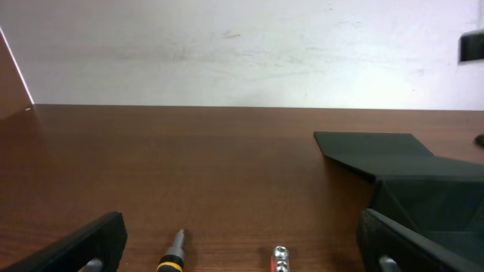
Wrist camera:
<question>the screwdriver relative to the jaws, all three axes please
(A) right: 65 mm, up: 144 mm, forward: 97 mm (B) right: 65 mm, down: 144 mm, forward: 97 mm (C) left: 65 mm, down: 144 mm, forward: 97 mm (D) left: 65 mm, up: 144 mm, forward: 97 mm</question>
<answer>C</answer>
